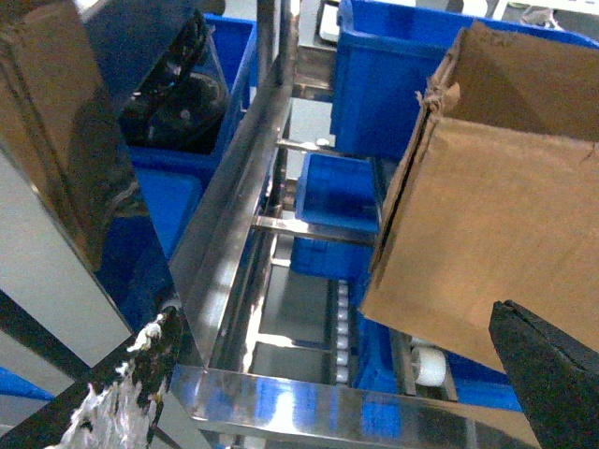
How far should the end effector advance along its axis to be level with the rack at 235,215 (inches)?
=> 13.5
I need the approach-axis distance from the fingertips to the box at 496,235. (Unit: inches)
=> 5.0
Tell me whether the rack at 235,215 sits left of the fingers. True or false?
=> true
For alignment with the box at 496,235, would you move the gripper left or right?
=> right
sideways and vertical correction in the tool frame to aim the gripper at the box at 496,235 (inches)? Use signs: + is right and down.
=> 4.3, 2.0
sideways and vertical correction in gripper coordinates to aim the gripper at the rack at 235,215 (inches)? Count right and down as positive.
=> -3.9, 6.0
